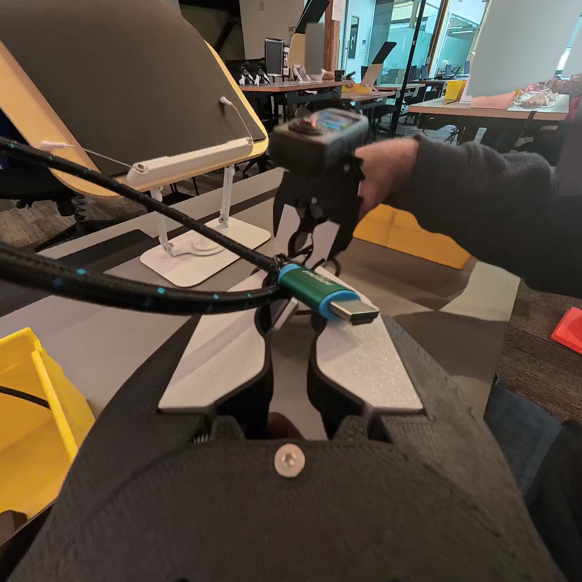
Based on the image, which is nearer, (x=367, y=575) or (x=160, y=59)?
(x=367, y=575)

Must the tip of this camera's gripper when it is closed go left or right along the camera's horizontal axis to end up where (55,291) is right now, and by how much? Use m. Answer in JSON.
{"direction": "left", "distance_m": 0.048}

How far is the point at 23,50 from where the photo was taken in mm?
281

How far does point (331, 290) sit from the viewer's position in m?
0.093

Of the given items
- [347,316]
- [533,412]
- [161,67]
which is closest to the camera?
[347,316]

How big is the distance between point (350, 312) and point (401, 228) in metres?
0.409

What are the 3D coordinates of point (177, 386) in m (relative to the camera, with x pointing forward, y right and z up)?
(0.068, -0.031, -0.026)

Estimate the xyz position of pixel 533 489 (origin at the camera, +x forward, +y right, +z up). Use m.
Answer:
(0.218, 0.217, -0.177)

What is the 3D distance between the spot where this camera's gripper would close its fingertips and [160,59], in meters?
0.464

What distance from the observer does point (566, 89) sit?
5.782ft

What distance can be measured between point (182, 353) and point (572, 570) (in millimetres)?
276

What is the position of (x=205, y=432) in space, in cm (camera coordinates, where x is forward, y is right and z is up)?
(6.3, -2.2, -3.6)

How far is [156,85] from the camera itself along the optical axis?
36.0 cm

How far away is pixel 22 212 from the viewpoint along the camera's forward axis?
2375mm

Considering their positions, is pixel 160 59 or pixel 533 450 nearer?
pixel 533 450

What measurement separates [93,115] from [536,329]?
172.9cm

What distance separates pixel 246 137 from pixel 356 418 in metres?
0.463

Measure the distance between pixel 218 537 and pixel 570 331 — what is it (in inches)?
66.10

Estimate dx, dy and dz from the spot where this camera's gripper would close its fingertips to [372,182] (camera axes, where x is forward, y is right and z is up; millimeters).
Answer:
(118, 87, 105)

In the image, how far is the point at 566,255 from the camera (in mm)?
254

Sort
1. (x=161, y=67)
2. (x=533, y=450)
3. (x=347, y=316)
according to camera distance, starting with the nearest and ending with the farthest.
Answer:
(x=347, y=316) < (x=533, y=450) < (x=161, y=67)

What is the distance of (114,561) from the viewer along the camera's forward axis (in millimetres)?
38

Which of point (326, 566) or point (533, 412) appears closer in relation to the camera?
point (326, 566)

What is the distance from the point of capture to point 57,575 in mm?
37

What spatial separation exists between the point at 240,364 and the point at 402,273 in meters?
0.406

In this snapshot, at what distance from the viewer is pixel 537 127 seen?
1.274 m

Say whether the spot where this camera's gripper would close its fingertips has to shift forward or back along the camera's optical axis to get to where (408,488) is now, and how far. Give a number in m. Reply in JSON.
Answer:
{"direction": "back", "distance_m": 0.098}
